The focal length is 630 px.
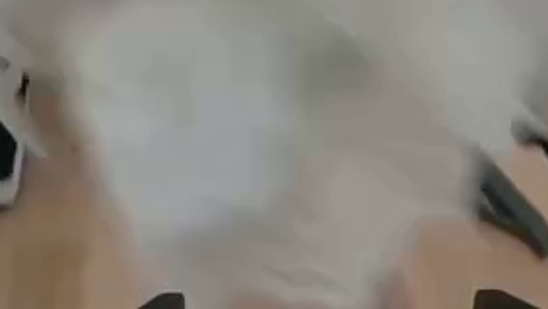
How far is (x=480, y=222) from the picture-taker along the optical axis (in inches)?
18.56

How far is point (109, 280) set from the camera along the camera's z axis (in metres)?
0.406

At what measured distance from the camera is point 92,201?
45.4 centimetres

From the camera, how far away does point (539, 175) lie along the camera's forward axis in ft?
1.681

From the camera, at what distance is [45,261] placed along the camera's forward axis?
0.412 meters

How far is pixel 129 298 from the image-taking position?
0.397 m
